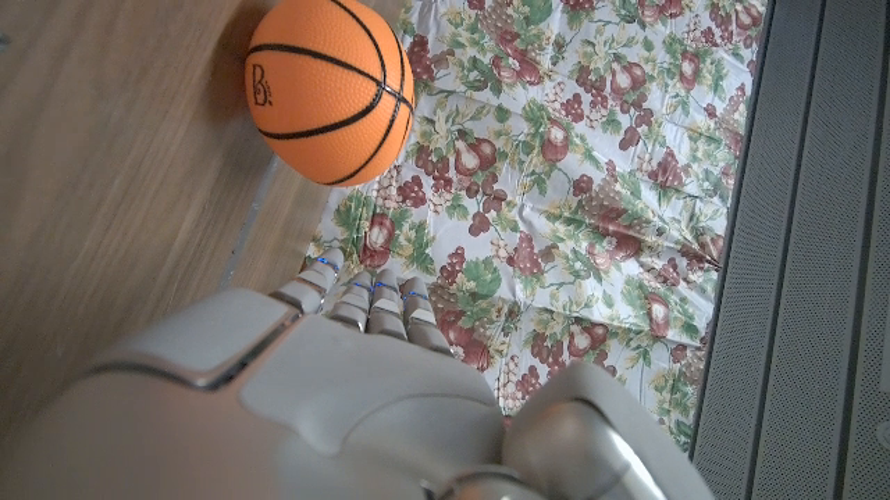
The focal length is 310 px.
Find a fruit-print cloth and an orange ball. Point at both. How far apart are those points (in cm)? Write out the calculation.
Fruit-print cloth: pixel (548, 203), depth ~ 64.5 cm
Orange ball: pixel (328, 77), depth ~ 17.2 cm
Difference across the image ~ 29.1 cm
Depth difference = 64.5 - 17.2 = 47.3 cm
Total distance = sqrt(difference across the image**2 + depth difference**2) = sqrt(29.1**2 + 47.3**2) = 55.5 cm
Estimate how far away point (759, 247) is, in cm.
115.8
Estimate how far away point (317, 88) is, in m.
0.173
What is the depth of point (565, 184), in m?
0.635
